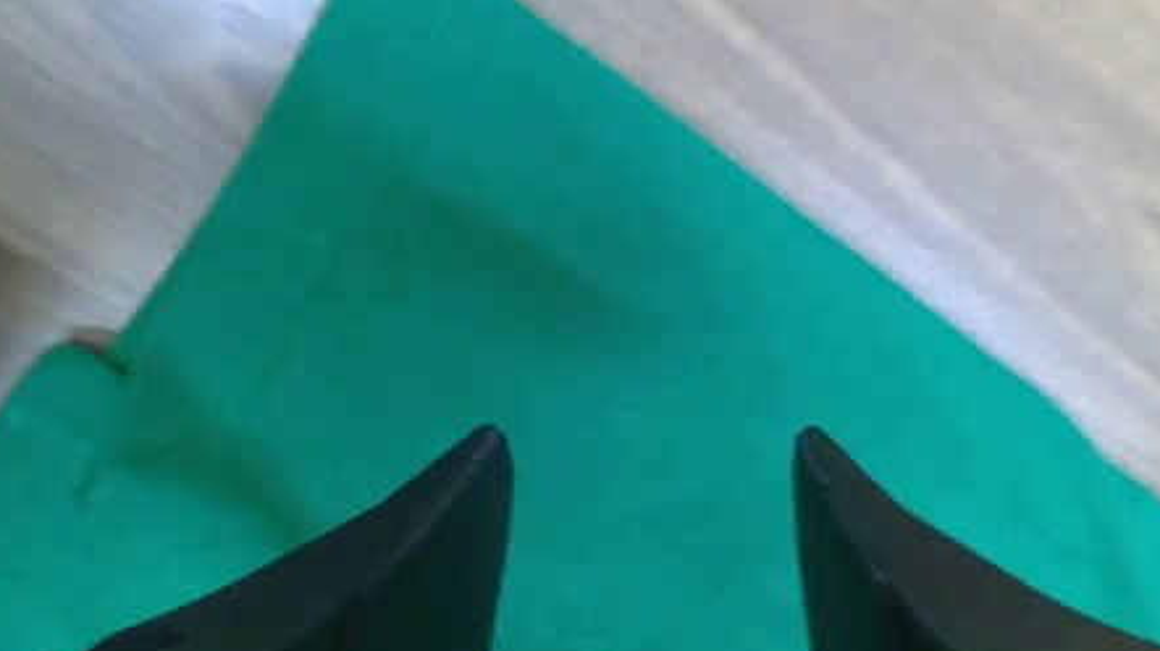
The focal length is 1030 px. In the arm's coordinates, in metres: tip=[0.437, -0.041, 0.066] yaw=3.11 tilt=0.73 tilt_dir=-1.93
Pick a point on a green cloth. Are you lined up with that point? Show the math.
Green cloth: pixel (463, 232)
Where the gripper would land, going straight down: (585, 379)
Gap right in the picture ≈ -0.021 m
Gap up in the picture ≈ 0.028 m
Picture right, in the arm's axes = (cos(yaw), sin(yaw)) = (cos(3.11), sin(3.11)) = (-1.000, 0.032)
Picture up, in the arm's axes = (-sin(yaw), cos(yaw)) = (-0.032, -1.000)
Move = gap right * picture right + gap up * picture up = -0.021 * (-1.000, 0.032) + 0.028 * (-0.032, -1.000) = (0.020, -0.029) m
Goal = tip + move = (0.437, -0.041) + (0.020, -0.029) = (0.457, -0.070) m
Distance to move = sqrt(0.020^2 + (-0.029)^2) = 0.035 m
Lined up (within 0.02 m)? 0.035 >= 0.02, so no
